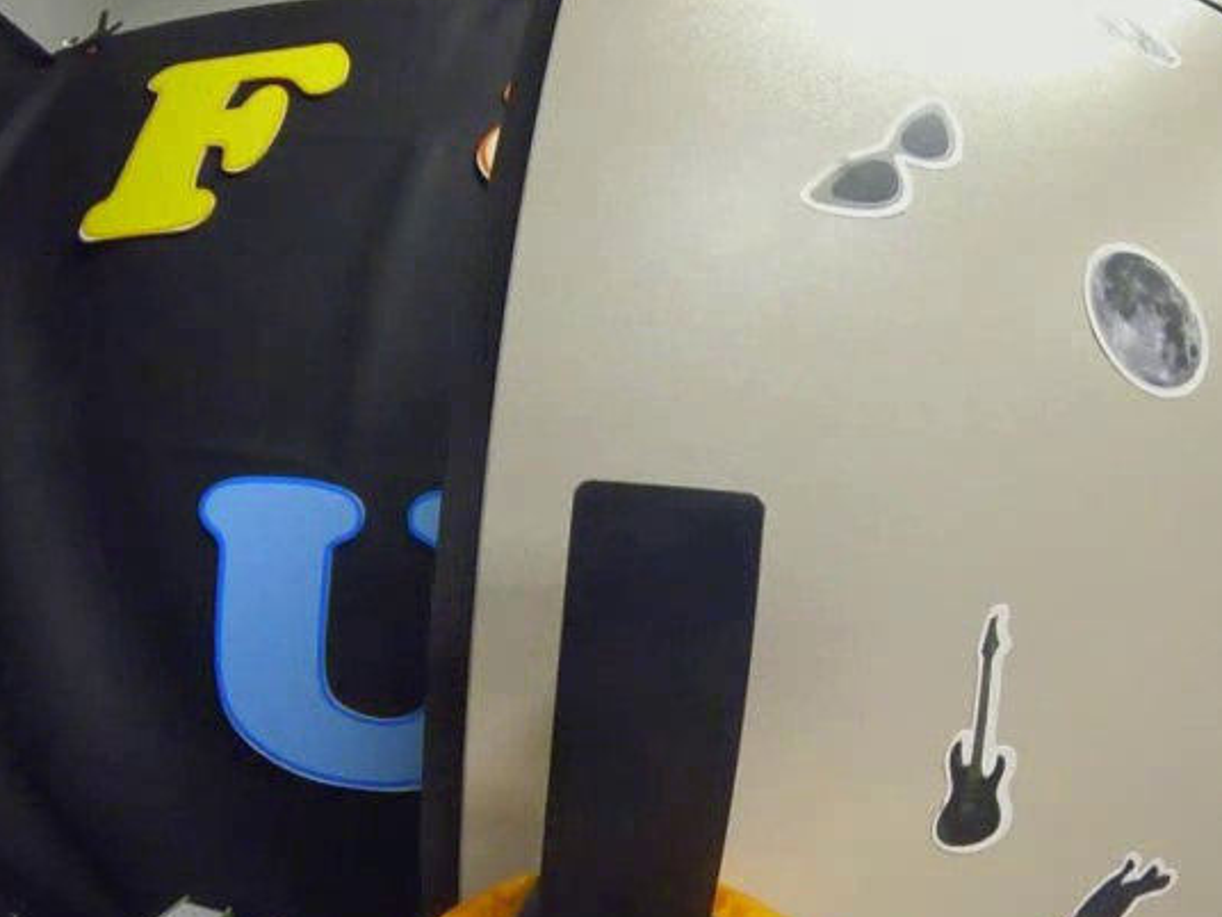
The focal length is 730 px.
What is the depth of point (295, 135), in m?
0.613
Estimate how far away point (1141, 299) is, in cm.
14.7
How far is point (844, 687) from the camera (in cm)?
14.7
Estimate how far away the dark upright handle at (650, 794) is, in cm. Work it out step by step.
True size ~ 2.9 cm
Opposite edges: (549, 783), (731, 803)
Size in the image = sqrt((731 - 549)**2 + (803 - 783)**2) = 183 px
Distance = focal length * true size / size in the image = 730 * 2.9 / 183 = 11.6 cm
